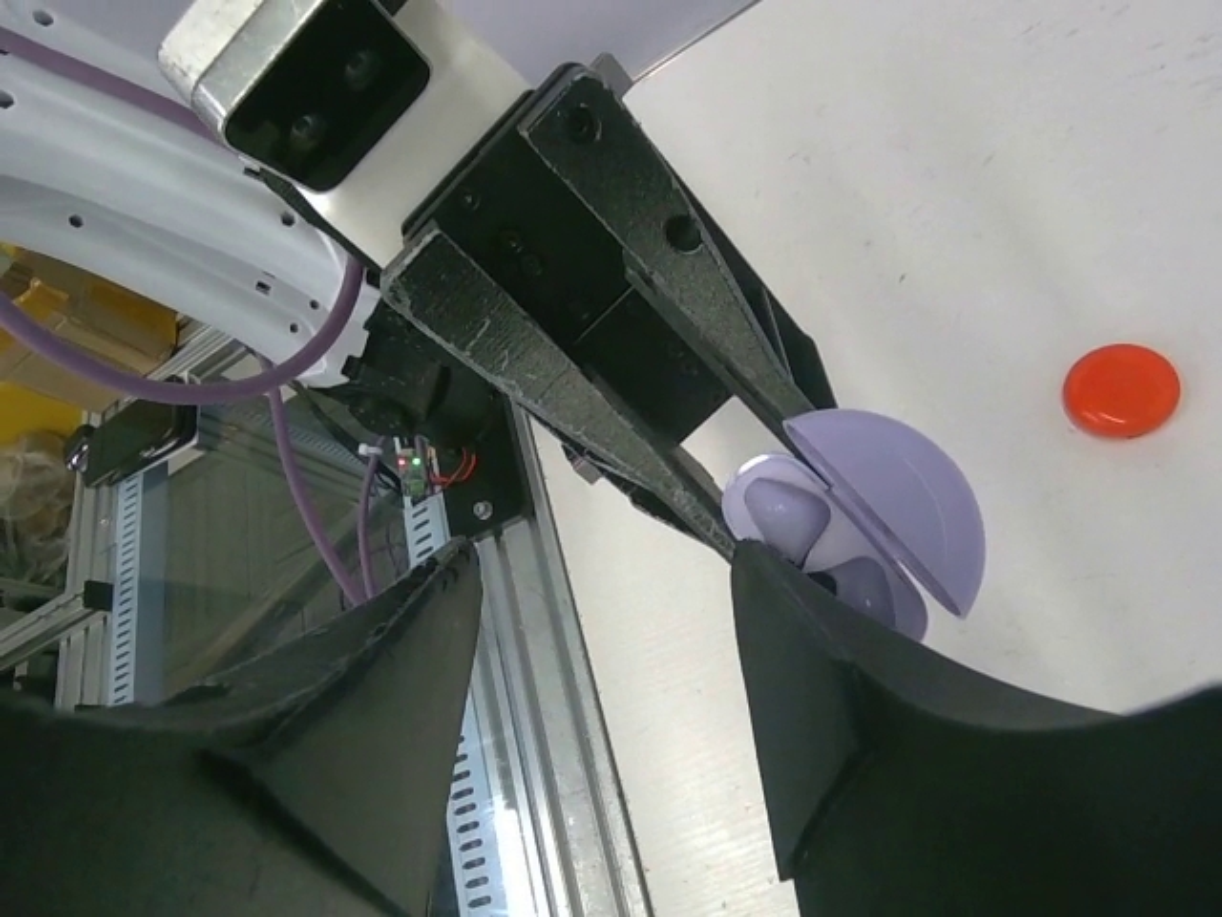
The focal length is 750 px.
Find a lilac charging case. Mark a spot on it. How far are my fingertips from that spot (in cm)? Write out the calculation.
Where the fingertips would meet: pixel (606, 552), depth ≈ 14.9 cm
Lilac charging case: pixel (871, 491), depth ≈ 13.4 cm
Ahead = object depth - fingertip depth = 13.4 - 14.9 = -1.5 cm
Right of the fingertips ≈ 4.8 cm
Down from the fingertips ≈ -1.3 cm
Straight-line distance = √(ahead² + right² + down²) = √((-1.5)² + 4.8² + (-1.3)²) = 5.2 cm
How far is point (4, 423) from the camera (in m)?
2.102
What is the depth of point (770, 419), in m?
0.163
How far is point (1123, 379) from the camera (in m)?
0.367
